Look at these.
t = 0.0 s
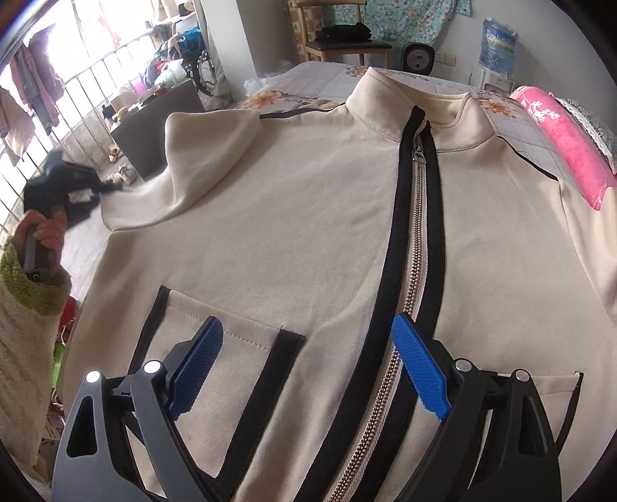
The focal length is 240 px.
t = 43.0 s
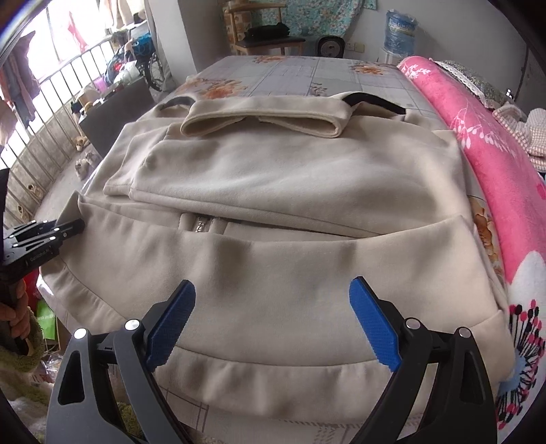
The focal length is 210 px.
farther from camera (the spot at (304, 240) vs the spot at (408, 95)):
the spot at (408, 95)
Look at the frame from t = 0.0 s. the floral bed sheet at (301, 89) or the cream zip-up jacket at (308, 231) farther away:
the floral bed sheet
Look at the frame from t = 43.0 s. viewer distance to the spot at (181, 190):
6.9 inches
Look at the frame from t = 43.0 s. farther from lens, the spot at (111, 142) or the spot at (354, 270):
the spot at (111, 142)
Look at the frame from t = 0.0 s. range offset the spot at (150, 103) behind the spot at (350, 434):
31.0 inches
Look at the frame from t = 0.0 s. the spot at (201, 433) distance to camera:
4.2 inches
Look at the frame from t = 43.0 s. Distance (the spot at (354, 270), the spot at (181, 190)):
6.2 inches
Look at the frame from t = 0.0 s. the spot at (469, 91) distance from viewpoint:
12.6 inches
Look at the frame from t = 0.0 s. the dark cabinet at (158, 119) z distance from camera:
38.8 inches
